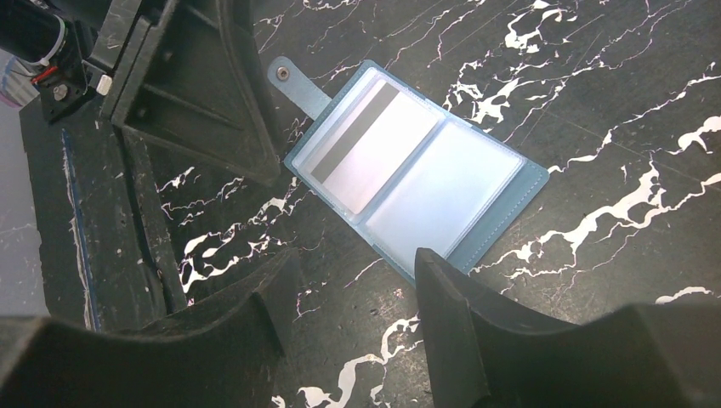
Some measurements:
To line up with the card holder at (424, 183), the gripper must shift right.
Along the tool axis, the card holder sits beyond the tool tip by 3 in.
